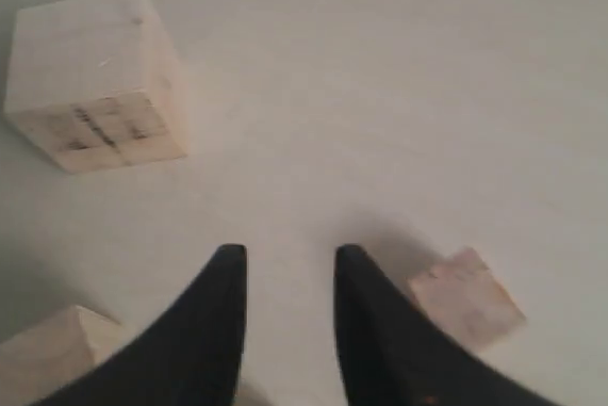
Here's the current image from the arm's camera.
Q1. For the fingertips, which is closer: the largest cube or the smallest?
A1. Closer one's the smallest.

